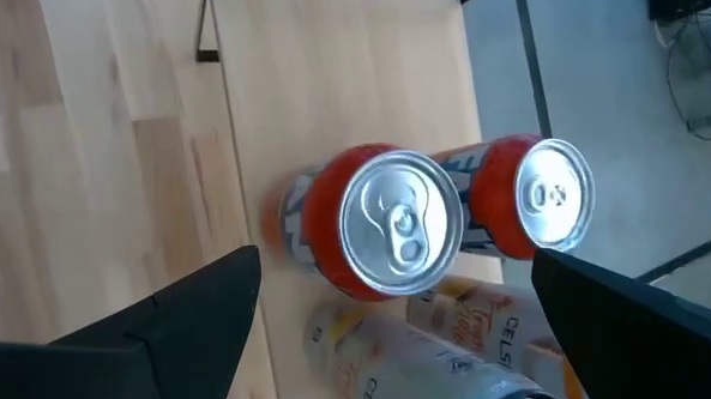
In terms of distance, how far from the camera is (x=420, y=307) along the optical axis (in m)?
0.273

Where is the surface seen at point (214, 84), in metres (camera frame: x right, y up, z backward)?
(-0.136, 0.111, -0.376)

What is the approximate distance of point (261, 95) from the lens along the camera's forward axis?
24.8 cm

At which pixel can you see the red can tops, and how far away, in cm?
(391, 224), 14.3 cm

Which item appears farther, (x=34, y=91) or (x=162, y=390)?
(x=34, y=91)

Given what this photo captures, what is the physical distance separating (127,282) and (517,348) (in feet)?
1.039

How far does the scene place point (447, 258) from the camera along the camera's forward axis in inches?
6.04

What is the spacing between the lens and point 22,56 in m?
0.317

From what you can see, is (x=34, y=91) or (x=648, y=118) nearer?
(x=34, y=91)

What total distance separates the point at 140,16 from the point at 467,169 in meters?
0.331

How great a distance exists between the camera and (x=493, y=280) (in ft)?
1.057

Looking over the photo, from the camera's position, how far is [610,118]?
1982 millimetres

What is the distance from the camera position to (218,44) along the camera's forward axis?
0.790 feet

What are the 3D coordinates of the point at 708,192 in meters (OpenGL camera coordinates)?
(2.245, 0.045, -2.364)

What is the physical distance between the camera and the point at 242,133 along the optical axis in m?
0.243

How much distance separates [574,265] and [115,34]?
1.311 ft

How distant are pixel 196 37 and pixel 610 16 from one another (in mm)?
2403

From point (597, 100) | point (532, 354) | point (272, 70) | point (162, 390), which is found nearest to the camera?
point (162, 390)

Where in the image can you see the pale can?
[459,338]
